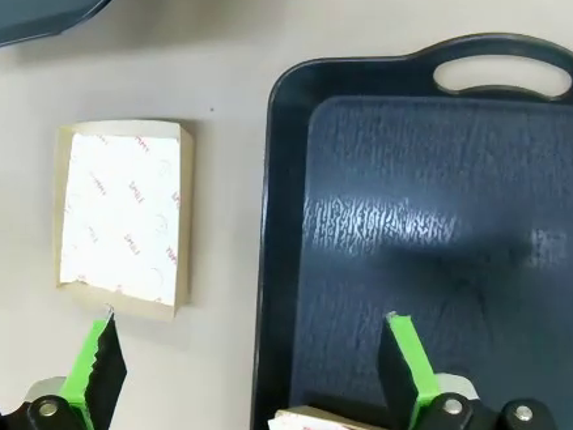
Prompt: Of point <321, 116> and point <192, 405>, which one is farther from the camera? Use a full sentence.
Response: Measured from the camera, the farther of point <192, 405> and point <321, 116> is point <192, 405>.

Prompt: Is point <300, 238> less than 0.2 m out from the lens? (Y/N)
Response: N

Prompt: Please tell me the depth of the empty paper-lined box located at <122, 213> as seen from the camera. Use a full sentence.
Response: From the viewpoint of this photo, the empty paper-lined box located at <122, 213> is 0.377 m away.

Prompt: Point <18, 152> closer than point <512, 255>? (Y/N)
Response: N

